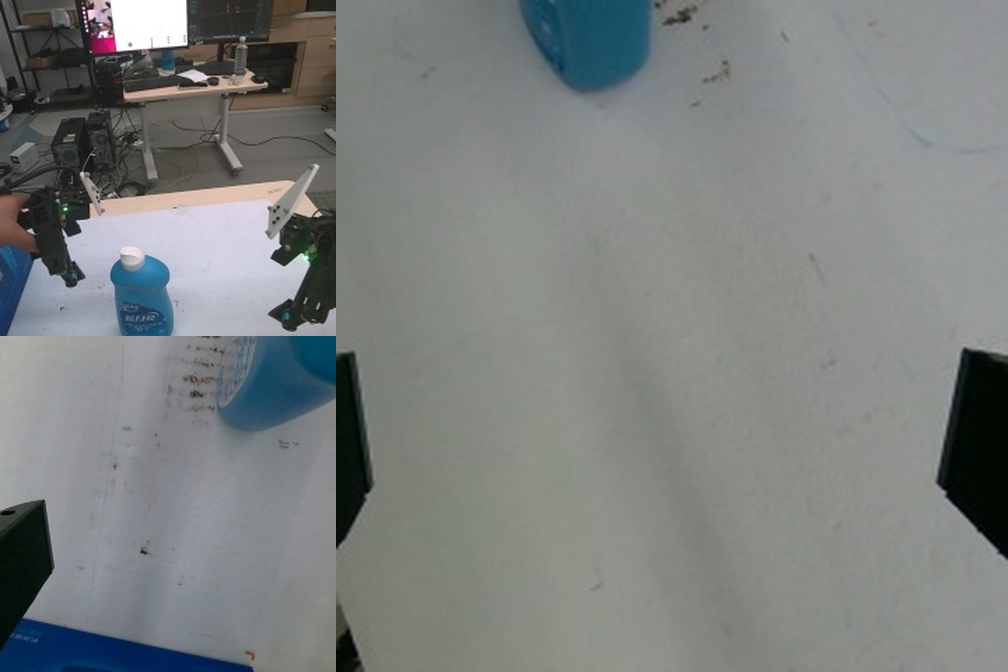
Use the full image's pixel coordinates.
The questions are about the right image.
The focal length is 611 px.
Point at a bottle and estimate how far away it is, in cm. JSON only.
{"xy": [586, 35], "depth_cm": 23.7}
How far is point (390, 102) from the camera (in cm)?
27.8
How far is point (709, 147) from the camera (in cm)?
26.6
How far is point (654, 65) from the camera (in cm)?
27.3
